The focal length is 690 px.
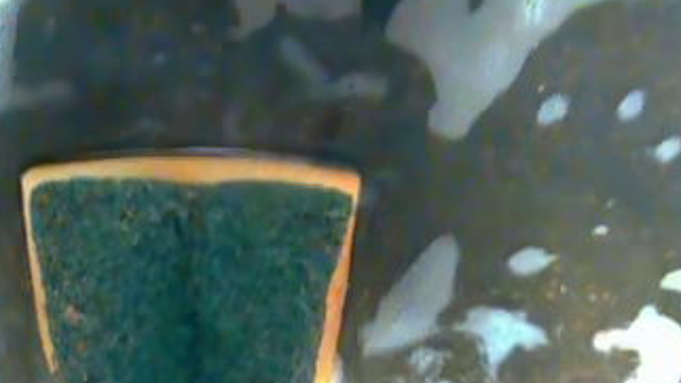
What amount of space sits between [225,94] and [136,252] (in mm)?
41

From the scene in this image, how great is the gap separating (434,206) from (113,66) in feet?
0.215

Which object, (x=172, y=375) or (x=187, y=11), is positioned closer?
(x=172, y=375)

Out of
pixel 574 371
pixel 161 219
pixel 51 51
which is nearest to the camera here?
pixel 161 219

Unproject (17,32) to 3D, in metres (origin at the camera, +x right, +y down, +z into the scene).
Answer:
(-0.058, -0.029, 0.118)

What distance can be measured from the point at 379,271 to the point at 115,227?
0.178 ft

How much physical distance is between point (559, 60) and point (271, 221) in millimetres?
70

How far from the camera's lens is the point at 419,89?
0.134 meters

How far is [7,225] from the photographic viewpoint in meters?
0.117

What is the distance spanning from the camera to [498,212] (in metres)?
0.138

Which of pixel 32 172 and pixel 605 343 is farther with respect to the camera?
pixel 605 343

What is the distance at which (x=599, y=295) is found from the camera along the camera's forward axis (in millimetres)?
142

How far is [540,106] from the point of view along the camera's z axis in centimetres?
13.9

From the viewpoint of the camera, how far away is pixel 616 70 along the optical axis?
5.61 inches

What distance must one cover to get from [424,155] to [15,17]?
8.0 centimetres

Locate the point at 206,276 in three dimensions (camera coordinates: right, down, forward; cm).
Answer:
(-2.0, 1.2, 9.9)

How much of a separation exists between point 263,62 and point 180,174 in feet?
0.120

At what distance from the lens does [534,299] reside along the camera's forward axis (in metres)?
0.139

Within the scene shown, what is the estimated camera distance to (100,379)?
0.317 feet

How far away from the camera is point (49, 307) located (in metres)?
0.098

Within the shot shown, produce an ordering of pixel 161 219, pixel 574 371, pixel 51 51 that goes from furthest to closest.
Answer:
pixel 574 371
pixel 51 51
pixel 161 219

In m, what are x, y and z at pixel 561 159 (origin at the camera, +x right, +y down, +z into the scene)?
(0.041, -0.006, 0.140)

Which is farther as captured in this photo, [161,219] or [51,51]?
[51,51]
